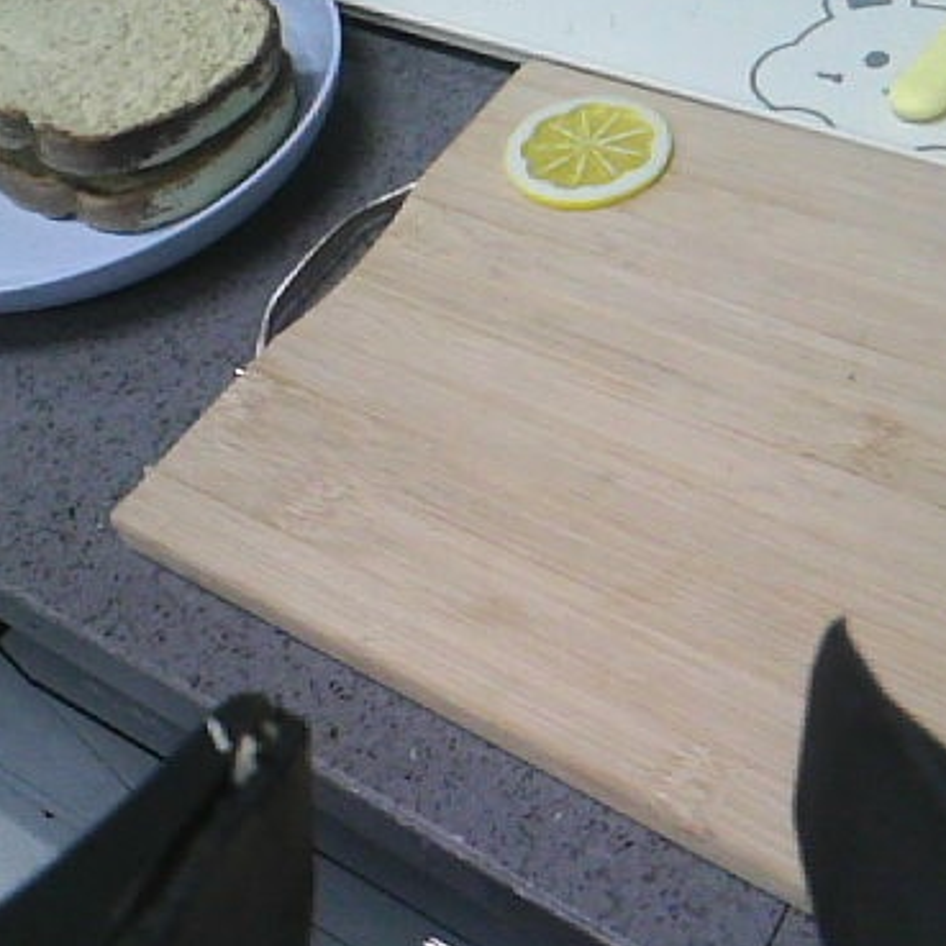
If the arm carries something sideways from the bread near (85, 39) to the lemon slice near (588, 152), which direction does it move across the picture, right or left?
Right
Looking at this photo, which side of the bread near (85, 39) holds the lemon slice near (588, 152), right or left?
Right
